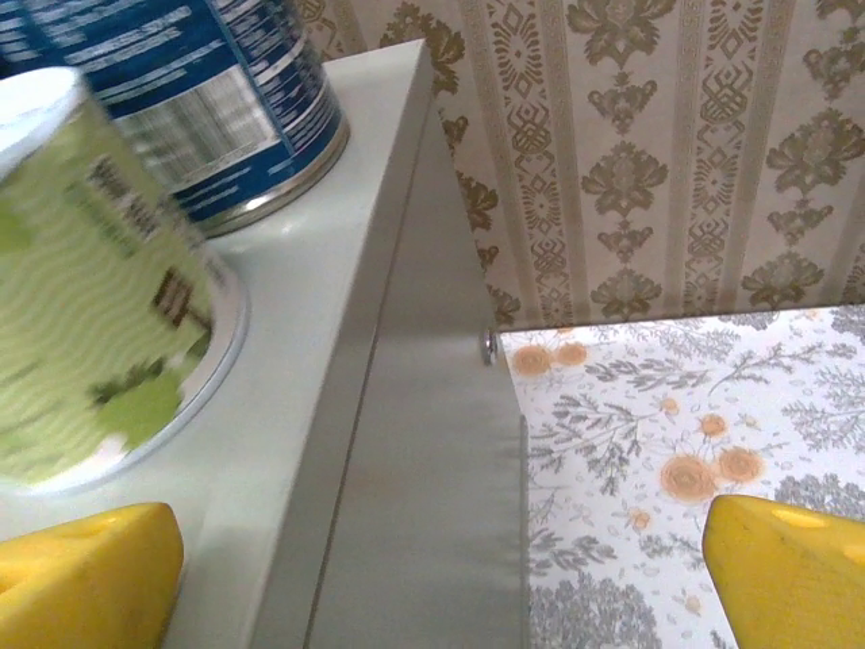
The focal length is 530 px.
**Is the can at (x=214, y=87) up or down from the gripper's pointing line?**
up

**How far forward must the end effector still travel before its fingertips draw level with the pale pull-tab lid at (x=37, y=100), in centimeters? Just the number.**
4.2

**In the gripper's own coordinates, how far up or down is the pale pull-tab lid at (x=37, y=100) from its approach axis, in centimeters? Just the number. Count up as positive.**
6.8

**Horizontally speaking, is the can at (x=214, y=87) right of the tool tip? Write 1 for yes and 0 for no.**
0

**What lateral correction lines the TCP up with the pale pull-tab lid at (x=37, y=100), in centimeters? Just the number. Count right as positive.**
-7.9

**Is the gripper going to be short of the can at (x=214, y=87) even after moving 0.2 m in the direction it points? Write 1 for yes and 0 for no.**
0

